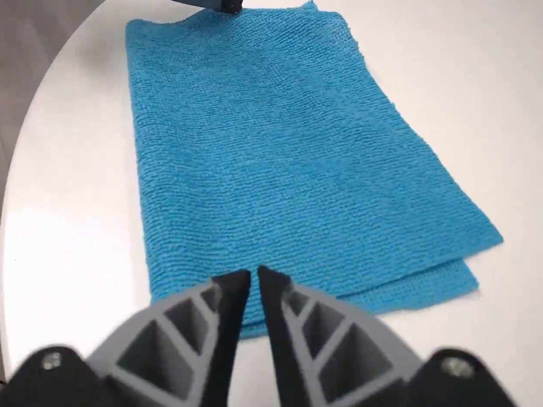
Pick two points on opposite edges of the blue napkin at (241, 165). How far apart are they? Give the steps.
Physical size ~ 14.8 cm
Edge pixels: (139, 175), (431, 149)
Size in the image = sqrt((431 - 139)**2 + (175 - 149)**2) = 293 px
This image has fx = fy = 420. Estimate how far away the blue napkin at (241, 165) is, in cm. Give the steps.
Distance = focal length * physical size / size in the image = 420 * 14.8 / 293 = 21.2 cm
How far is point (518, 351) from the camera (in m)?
0.143
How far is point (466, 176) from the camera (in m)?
0.208
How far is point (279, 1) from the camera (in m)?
0.353
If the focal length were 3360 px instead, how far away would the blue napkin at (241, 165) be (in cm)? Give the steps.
Distance = focal length * physical size / size in the image = 3360 * 14.8 / 293 = 169.7 cm
